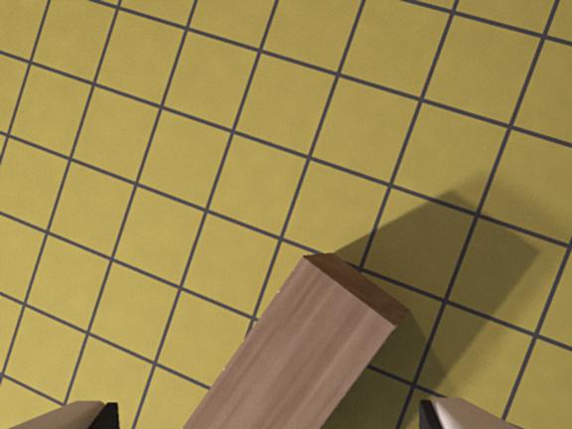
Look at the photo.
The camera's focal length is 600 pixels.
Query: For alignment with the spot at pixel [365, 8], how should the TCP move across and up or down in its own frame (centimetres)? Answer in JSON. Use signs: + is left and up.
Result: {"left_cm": -3.0, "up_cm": 10.7}
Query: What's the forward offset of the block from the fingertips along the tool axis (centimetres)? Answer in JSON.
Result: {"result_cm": 8.3}
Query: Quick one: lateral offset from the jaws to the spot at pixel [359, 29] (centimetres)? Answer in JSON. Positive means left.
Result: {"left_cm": -2.8}
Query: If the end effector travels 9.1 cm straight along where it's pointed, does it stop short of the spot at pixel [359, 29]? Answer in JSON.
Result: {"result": true}
